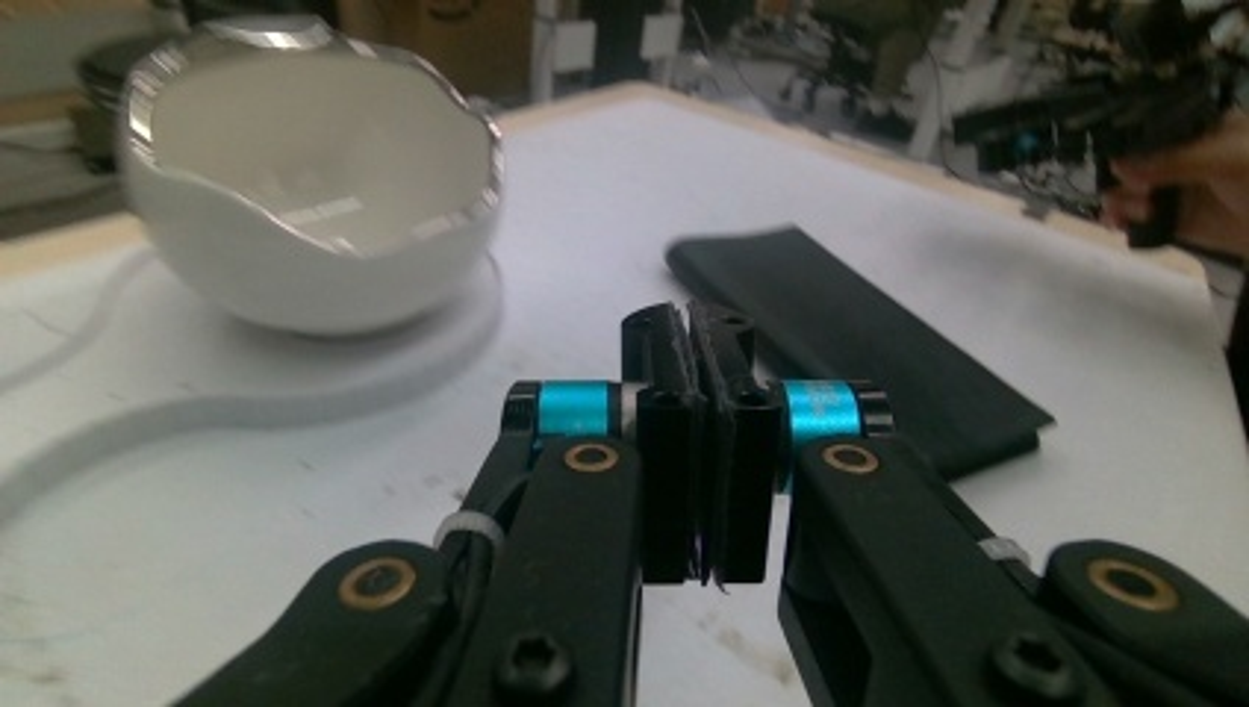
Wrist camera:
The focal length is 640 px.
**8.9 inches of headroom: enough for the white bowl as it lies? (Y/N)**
Y

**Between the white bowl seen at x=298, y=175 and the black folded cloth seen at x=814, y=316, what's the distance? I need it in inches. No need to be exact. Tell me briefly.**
They're about 10 inches apart.

